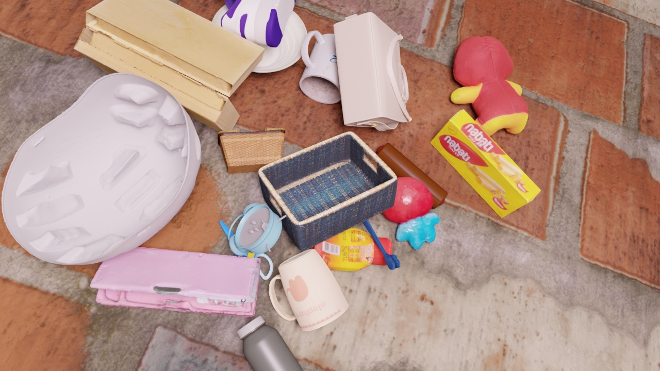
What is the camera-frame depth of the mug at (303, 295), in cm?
73.1
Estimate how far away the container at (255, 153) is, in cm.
81.1
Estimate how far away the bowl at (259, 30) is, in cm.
88.5
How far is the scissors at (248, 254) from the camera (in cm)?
77.2
